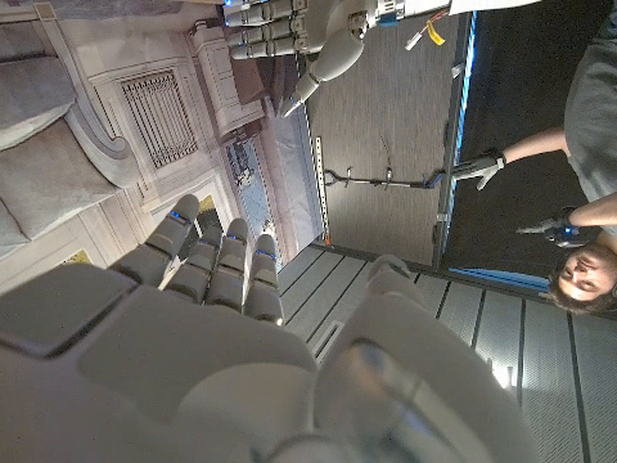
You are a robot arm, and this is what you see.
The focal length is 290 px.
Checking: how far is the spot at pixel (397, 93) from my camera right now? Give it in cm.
138.2

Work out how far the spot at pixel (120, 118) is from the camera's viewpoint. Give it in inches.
23.1

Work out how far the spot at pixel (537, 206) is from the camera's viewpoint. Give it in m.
1.403

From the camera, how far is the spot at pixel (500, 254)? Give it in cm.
155.5

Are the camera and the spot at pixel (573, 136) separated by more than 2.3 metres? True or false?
false

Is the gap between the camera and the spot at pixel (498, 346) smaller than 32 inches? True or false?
false

